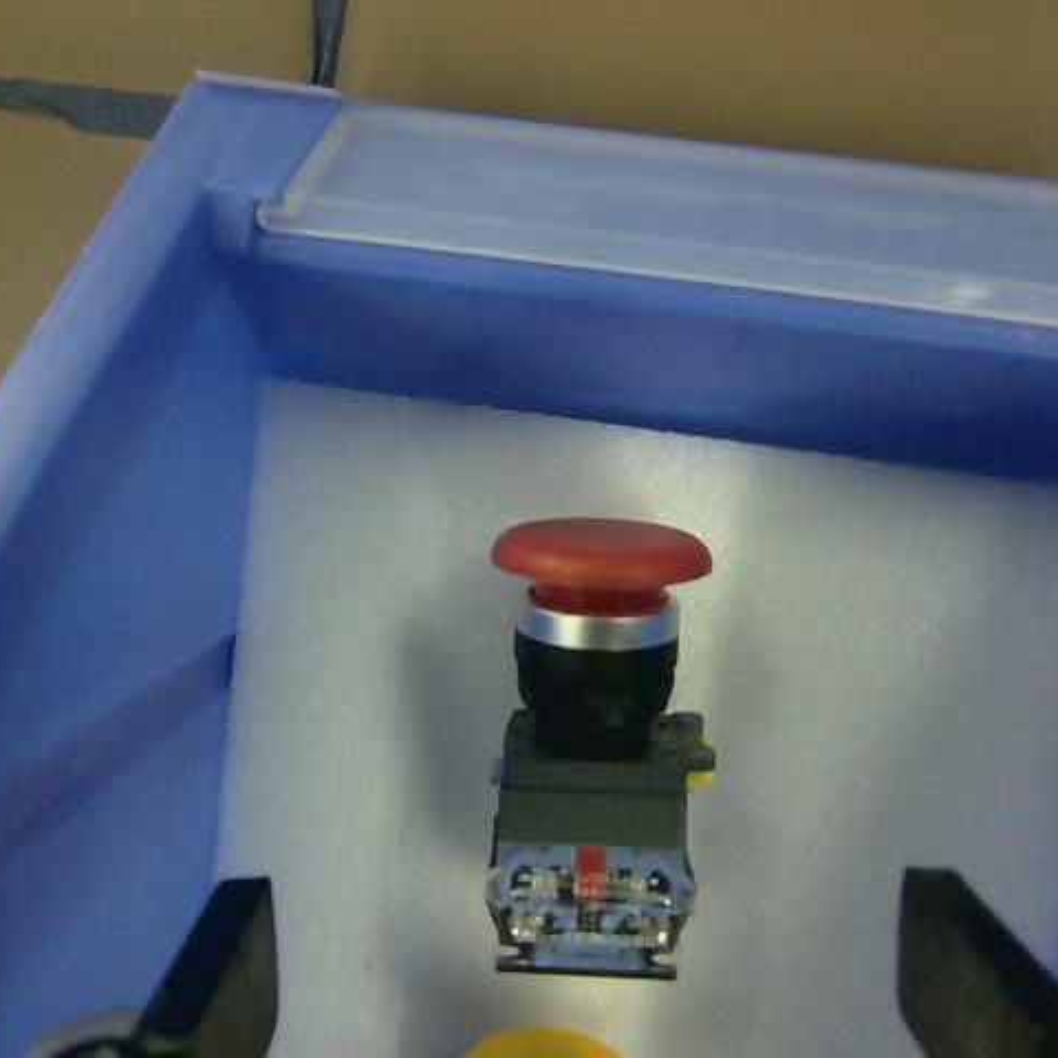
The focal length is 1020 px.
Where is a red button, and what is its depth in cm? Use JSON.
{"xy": [600, 567], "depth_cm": 17.0}
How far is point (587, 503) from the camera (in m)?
0.203
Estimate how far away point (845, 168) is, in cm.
17.5
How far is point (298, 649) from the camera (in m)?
0.209
